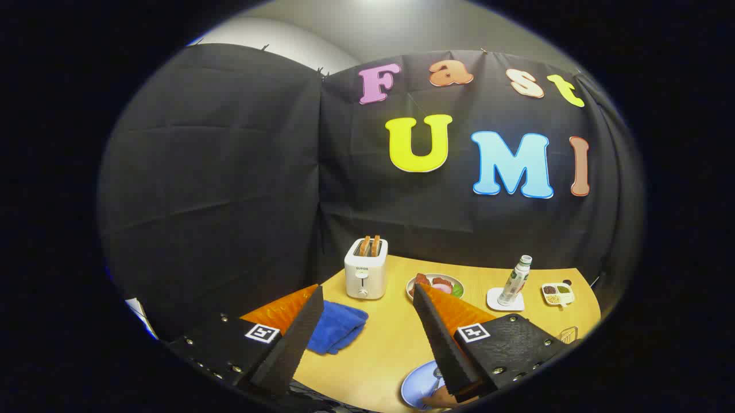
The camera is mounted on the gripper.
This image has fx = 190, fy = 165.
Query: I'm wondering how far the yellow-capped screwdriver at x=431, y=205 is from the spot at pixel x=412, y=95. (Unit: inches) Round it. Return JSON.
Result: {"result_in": null}
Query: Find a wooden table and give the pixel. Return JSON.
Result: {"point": [390, 338]}
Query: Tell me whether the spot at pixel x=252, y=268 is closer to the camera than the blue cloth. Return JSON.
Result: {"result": false}
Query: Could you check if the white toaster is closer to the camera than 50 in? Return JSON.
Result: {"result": true}
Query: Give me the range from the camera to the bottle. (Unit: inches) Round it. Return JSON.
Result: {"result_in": 16}
